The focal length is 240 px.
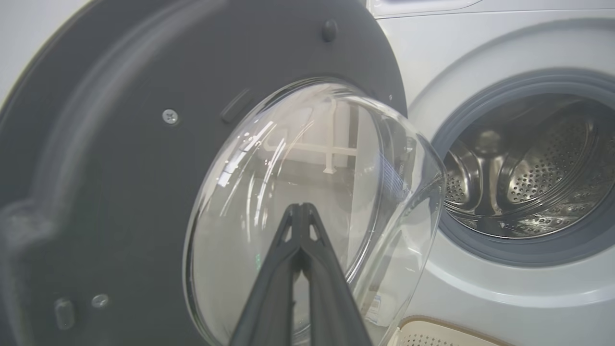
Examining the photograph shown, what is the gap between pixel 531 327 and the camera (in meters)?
0.421

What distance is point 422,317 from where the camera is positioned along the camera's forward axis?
502 mm

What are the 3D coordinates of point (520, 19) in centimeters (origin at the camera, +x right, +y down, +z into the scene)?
(28.4, -19.6, 29.8)

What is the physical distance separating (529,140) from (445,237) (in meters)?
0.366

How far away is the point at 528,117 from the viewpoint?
53.8 centimetres

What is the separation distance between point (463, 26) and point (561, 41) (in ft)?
0.412

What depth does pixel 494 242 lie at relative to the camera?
0.428m

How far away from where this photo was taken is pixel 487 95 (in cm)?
35.3

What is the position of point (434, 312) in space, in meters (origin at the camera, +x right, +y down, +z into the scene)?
(0.273, 0.311, 0.500)

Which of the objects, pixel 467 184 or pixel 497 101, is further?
pixel 467 184

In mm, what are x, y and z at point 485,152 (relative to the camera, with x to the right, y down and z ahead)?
(478, -40, 625)

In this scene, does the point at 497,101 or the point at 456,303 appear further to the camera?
the point at 456,303

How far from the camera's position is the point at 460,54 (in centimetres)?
33.9

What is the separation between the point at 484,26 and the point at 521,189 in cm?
50.5

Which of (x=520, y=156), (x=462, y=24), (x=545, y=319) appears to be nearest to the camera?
(x=462, y=24)

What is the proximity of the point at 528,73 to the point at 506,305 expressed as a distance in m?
0.413

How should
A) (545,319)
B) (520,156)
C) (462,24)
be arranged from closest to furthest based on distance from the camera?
(462,24), (545,319), (520,156)

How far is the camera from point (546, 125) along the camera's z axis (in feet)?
1.752

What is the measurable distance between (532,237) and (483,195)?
0.834 feet

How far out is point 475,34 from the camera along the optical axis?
0.325 metres

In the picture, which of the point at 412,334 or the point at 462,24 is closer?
the point at 462,24

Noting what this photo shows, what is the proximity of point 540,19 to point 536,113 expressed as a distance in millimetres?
332

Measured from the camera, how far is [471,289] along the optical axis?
17.98 inches
